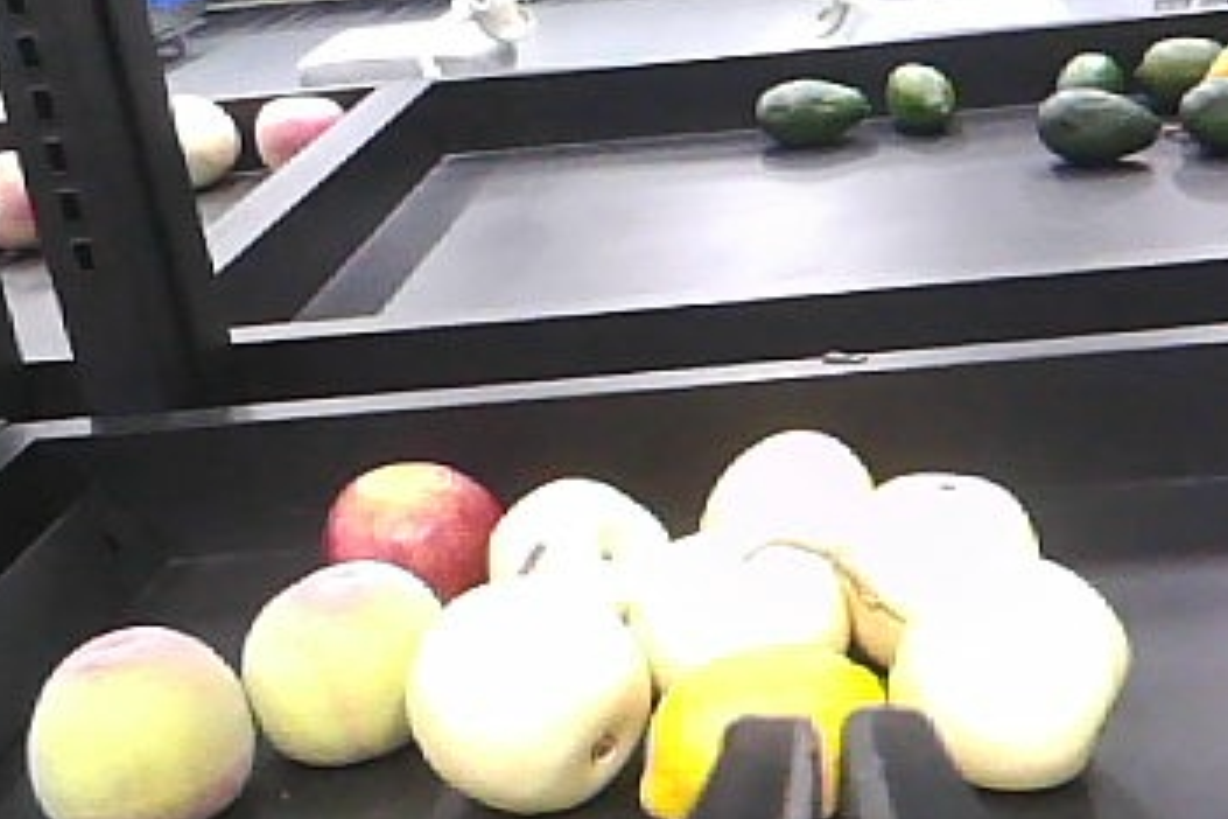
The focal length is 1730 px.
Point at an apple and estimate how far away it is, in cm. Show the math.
Location: (530, 680)
Edges: (442, 610), (610, 779)
Apparent size = sqrt((610 - 442)^2 + (779 - 610)^2) = 238 px
Actual size: about 8.5 cm
Depth = focal length * actual size / apparent size = 1730 * 8.5 / 238 = 61.8 cm
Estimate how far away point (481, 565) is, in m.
0.75
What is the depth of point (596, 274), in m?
1.23
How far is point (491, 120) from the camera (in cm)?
162.3
